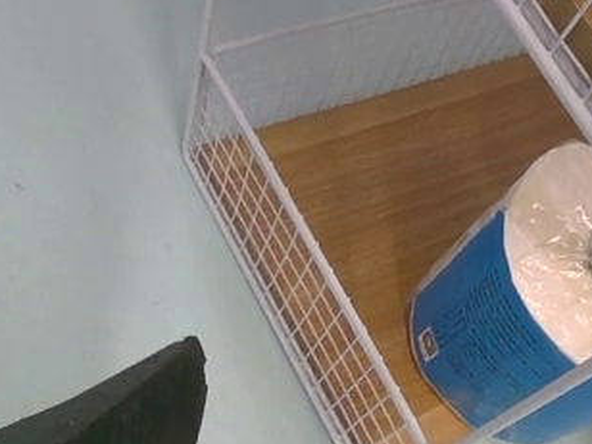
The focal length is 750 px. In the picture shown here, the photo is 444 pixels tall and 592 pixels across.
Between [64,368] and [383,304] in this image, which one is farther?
[383,304]

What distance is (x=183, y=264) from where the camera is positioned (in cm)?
37.1

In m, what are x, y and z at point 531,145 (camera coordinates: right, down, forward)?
(0.143, -0.047, 0.445)

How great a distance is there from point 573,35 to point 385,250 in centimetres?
24.0

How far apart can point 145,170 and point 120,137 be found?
22 mm

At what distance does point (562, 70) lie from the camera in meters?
0.16

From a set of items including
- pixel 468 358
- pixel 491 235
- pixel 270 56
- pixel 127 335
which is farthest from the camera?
pixel 270 56

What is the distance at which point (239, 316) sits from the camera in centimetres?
36.4

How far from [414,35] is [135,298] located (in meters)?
0.23

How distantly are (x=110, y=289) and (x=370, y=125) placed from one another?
16.4cm

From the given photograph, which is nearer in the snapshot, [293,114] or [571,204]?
[571,204]

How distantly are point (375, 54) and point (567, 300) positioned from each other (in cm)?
22.6

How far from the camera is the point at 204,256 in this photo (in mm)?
375

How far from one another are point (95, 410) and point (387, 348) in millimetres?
258

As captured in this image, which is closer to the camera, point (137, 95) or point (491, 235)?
point (491, 235)

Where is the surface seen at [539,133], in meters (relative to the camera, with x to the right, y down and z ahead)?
(0.150, -0.055, 0.451)

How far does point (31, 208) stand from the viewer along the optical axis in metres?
0.37

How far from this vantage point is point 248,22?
44.7 centimetres

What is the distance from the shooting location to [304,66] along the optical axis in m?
0.43

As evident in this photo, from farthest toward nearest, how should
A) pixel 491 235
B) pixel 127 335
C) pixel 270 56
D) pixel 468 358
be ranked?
pixel 270 56 → pixel 127 335 → pixel 468 358 → pixel 491 235

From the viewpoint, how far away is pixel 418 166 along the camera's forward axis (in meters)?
0.42

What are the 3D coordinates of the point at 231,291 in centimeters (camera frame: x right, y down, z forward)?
(-3.0, 3.4, 37.0)

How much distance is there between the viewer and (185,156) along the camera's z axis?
0.40 metres
